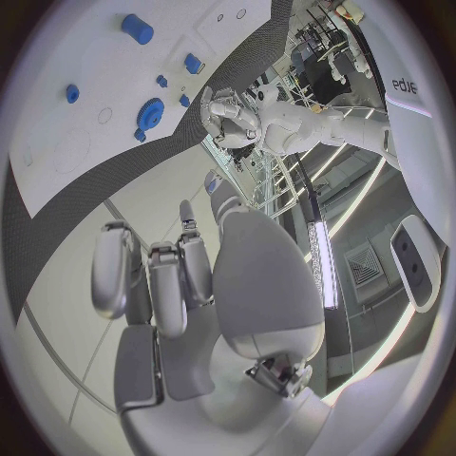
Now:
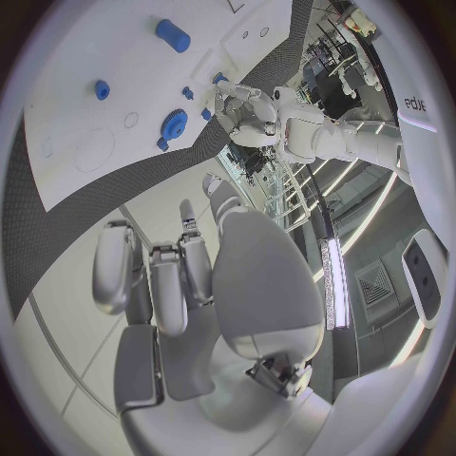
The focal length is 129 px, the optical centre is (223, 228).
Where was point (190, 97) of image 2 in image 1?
[164, 85]
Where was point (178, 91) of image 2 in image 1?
[151, 81]
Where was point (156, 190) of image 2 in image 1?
[141, 182]
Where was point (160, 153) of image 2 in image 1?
[138, 144]
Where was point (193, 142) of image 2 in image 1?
[173, 131]
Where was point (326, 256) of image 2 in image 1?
[313, 239]
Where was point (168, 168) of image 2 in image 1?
[149, 159]
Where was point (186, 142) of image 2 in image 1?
[165, 130]
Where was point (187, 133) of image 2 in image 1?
[165, 121]
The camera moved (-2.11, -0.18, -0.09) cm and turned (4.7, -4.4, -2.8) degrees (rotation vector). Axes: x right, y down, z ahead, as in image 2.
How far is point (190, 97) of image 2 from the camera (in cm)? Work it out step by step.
In image 1: (164, 85)
Lens distortion: too large to triangulate
Estimated depth ~ 17.4 cm
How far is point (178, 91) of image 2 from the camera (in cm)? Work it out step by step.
In image 1: (151, 81)
Lens distortion: too large to triangulate
Estimated depth ~ 16.1 cm
